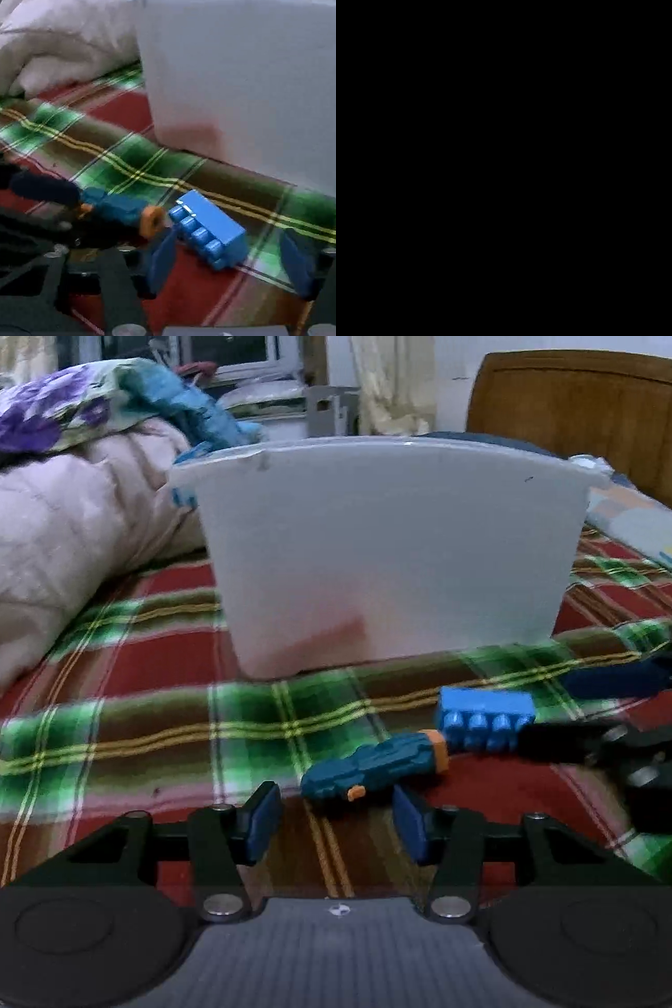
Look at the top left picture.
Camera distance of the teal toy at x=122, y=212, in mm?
That's 205 millimetres.

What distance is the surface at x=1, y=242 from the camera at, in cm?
It's about 13.0 centimetres away.

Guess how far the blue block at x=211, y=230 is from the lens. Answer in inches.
That's 7.0 inches.

